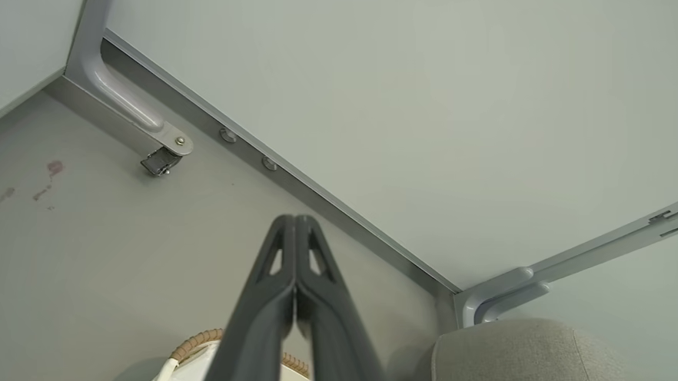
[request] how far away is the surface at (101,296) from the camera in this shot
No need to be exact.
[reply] approx. 0.43 m
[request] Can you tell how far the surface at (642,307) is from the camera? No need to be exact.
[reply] approx. 0.91 m
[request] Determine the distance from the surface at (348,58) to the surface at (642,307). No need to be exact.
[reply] approx. 0.88 m
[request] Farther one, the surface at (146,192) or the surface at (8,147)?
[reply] the surface at (146,192)
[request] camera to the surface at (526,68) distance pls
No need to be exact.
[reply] approx. 0.58 m
